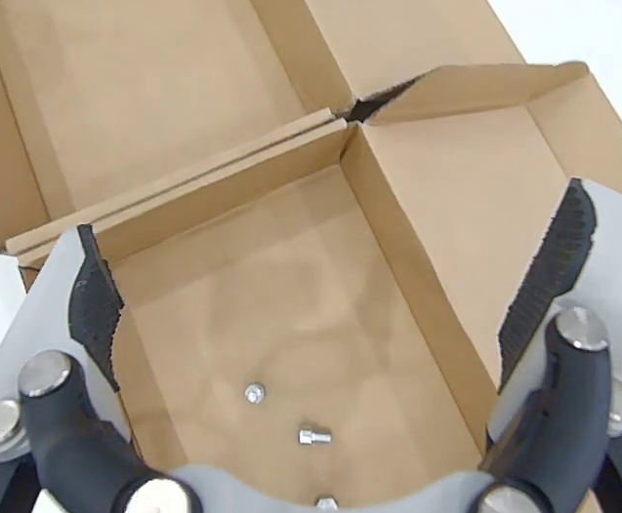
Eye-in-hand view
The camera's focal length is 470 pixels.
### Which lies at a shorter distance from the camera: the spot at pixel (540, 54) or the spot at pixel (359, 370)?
spot at pixel (359, 370)

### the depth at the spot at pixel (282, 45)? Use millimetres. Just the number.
348

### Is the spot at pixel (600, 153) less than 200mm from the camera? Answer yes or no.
no

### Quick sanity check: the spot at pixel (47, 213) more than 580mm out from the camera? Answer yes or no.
no

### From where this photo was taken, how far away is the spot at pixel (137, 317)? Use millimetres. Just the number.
335

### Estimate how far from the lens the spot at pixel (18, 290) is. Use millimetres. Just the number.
341

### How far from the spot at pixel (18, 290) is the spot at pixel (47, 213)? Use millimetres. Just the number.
56

